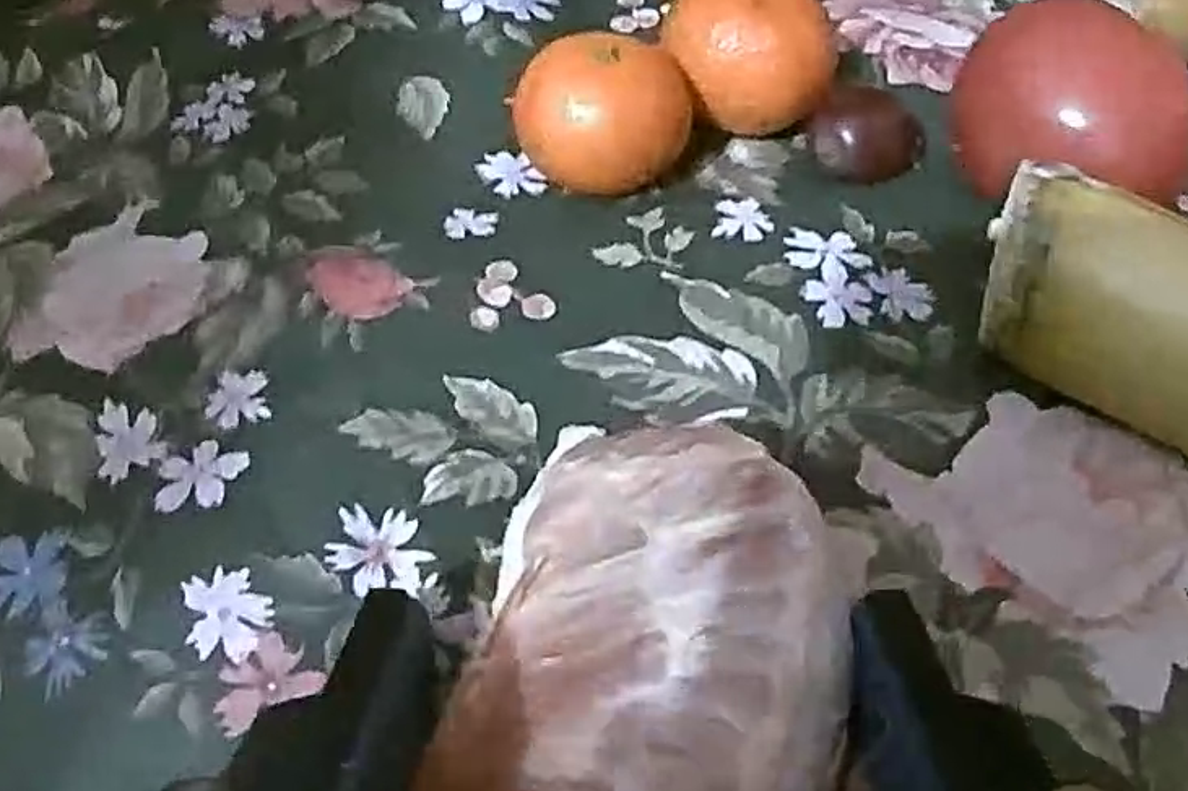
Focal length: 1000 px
Depth check: which is nearer the camera, the dark grape or the peeled pink pomelo segment? Answer in a sentence.
=> For the dark grape versus the peeled pink pomelo segment, closer to the camera is the peeled pink pomelo segment.
Give me the width of the dark grape, please. Report lengths in mm. Roughly is fine. Answer in a sentence.
=> Edge to edge, the dark grape spans 21 mm.
